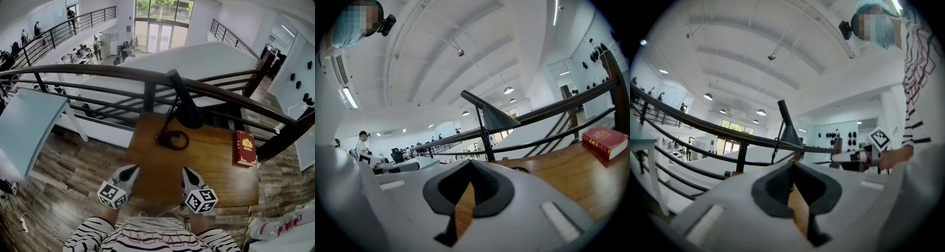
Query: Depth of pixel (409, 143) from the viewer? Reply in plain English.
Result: The depth of pixel (409, 143) is 4.66 metres.
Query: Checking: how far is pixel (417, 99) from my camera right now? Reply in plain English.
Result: From the lens, pixel (417, 99) is about 3.63 metres away.
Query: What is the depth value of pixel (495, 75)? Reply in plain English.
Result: From the lens, pixel (495, 75) is about 3.84 metres away.
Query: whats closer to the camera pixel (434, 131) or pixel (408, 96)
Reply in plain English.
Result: Depth-wise, of pixel (434, 131) and pixel (408, 96), the nearer is pixel (408, 96).
